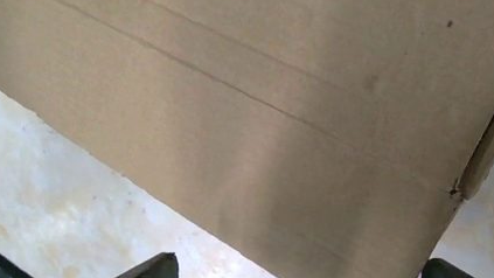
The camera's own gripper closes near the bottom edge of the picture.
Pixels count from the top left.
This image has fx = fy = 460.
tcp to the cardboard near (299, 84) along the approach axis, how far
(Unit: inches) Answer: It's 1.0 in.
